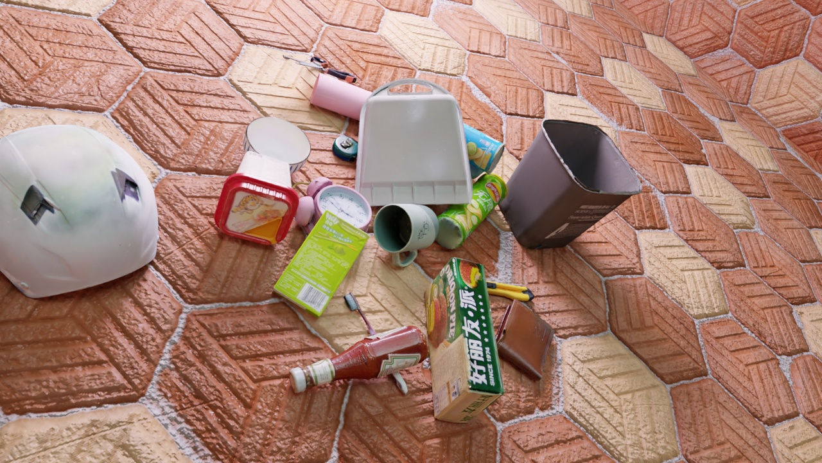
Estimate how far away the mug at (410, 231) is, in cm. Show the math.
Endpoints: (373, 230), (438, 230)
Real size: about 11.7 cm
Apparent size = 438 - 373 = 65 px
Focal length: about 590 px
Depth = focal length * real size / apparent size = 590 * 11.7 / 65 = 106.2 cm
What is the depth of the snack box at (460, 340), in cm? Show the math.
Endpoints: (454, 257), (467, 422)
Real size: about 26.5 cm
Apparent size = sqrt((467 - 454)^2 + (422 - 257)^2) = 166 px
Depth = focal length * real size / apparent size = 590 * 26.5 / 166 = 94.2 cm
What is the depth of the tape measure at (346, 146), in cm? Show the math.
Endpoints: (344, 134), (344, 161)
Real size: about 5.3 cm
Apparent size = 161 - 134 = 27 px
Depth = focal length * real size / apparent size = 590 * 5.3 / 27 = 115.8 cm
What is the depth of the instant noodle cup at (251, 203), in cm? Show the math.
Endpoints: (273, 158), (245, 240)
Real size: about 14.0 cm
Apparent size = sqrt((273 - 245)^2 + (240 - 158)^2) = 87 px
Depth = focal length * real size / apparent size = 590 * 14.0 / 87 = 94.9 cm
